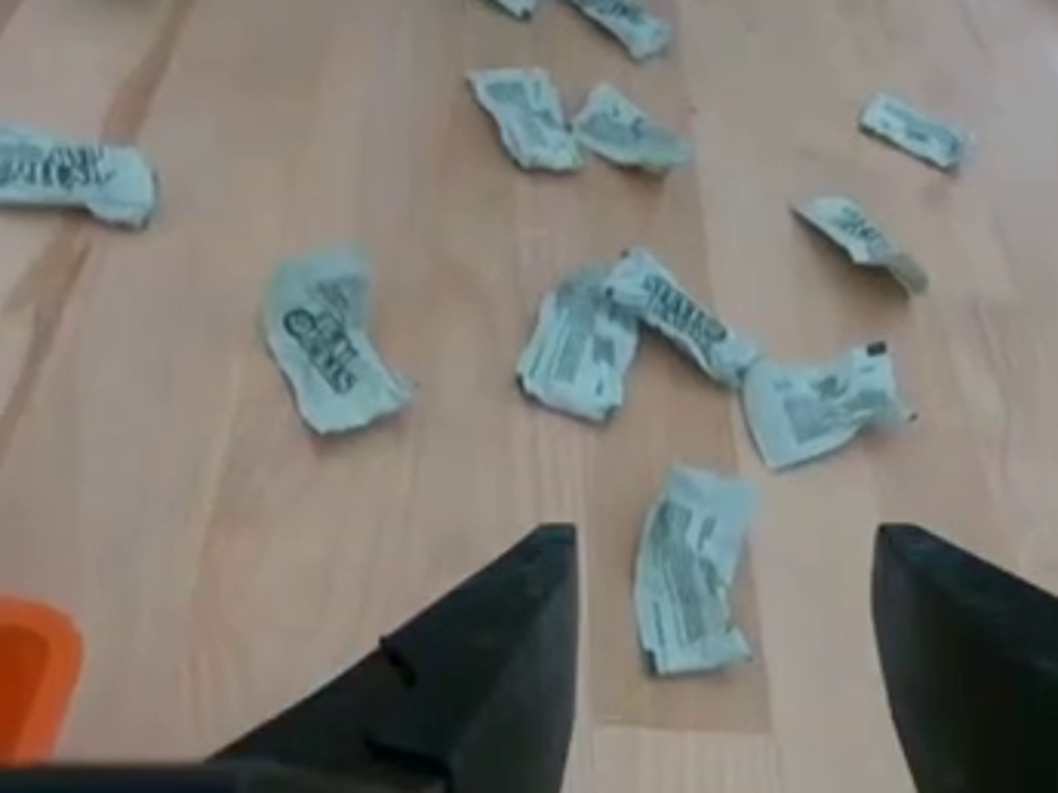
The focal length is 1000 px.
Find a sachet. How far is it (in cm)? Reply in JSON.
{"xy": [693, 573], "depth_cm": 25.8}
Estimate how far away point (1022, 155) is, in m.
0.48
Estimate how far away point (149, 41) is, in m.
0.32
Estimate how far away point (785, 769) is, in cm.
24.3
